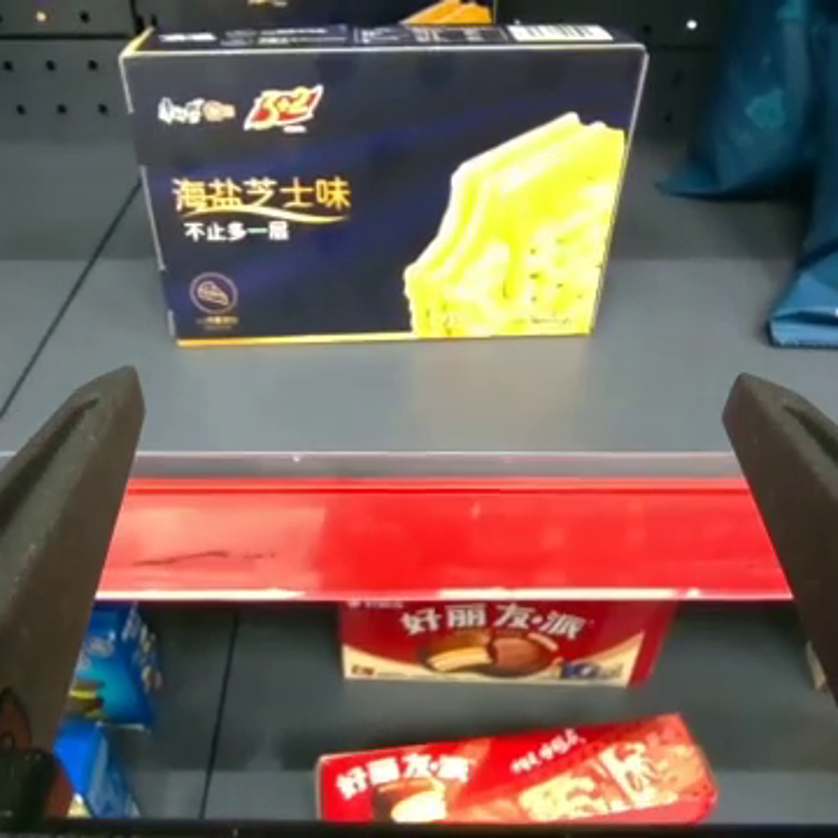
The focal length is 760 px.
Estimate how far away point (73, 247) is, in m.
0.347
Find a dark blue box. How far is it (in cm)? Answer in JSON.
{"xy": [385, 187], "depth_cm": 24.9}
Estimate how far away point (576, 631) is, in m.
0.574
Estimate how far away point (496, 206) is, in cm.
25.4
